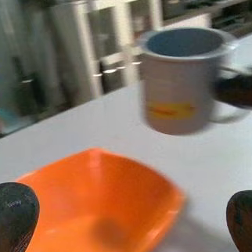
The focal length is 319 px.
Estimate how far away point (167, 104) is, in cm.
28.6
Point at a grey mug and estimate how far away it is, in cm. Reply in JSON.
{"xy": [181, 78], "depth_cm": 26.5}
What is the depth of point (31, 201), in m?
0.09
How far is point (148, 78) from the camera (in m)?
0.28
